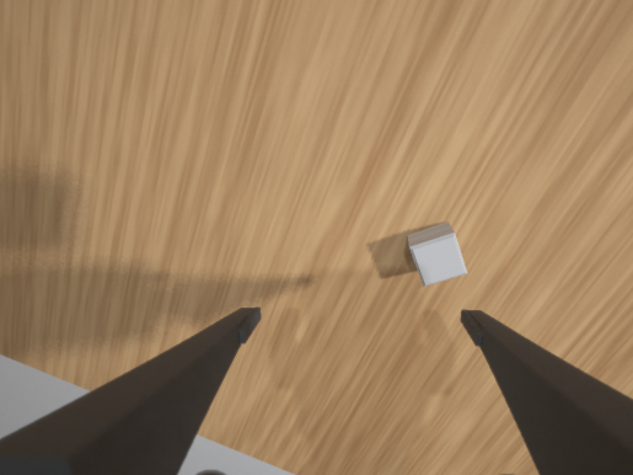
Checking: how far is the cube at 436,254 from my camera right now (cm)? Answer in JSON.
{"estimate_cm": 15.9}

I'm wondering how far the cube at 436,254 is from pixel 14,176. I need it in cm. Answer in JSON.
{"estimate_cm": 25.3}

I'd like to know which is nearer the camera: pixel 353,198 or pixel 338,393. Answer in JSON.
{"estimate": "pixel 353,198"}

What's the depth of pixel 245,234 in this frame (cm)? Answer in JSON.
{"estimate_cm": 20.6}

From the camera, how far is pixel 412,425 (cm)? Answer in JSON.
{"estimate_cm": 22.3}

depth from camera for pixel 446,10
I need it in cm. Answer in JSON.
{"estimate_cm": 14.8}

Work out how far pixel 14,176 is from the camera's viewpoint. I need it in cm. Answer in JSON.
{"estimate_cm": 22.8}

